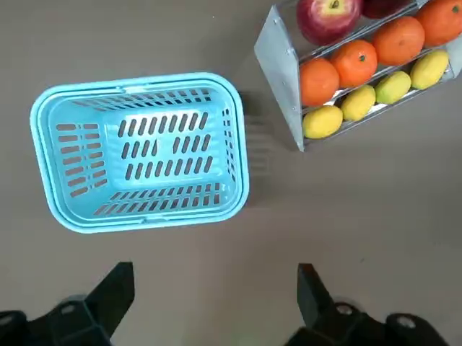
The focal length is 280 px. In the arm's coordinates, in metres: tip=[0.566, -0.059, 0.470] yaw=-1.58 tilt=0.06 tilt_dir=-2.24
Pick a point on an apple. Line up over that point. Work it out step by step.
Apple: at (325, 21)
Where the gripper would land: (222, 166)
Offset right in the image ≈ 0.127 m
Offset up in the image ≈ 0.208 m
Image right, in the arm's axes = (cos(yaw), sin(yaw)) = (cos(-1.58), sin(-1.58)) = (-0.009, -1.000)
Image up, in the arm's axes = (-sin(yaw), cos(yaw)) = (1.000, -0.009)
Move = offset right × image right + offset up × image up = 0.127 × (-0.009, -1.000) + 0.208 × (1.000, -0.009) = (0.207, -0.129) m
Target = tip + move = (0.566, -0.059) + (0.207, -0.129) = (0.773, -0.188) m
Length of the move = √(0.207² + (-0.129)²) = 0.244 m
Lined up before the move (within 0.02 m)? 0.244 ≥ 0.02, so no
